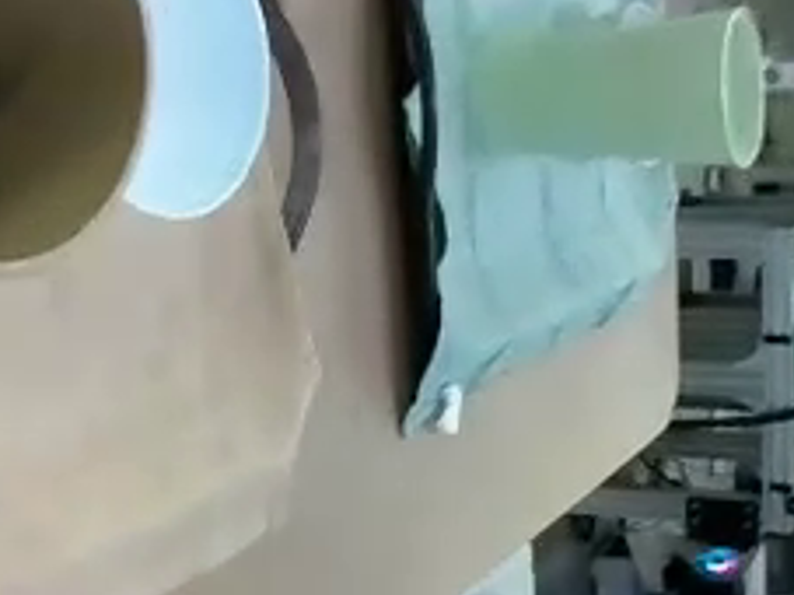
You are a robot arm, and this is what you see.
the mint green tumbler at (638, 85) maximum length:
172mm
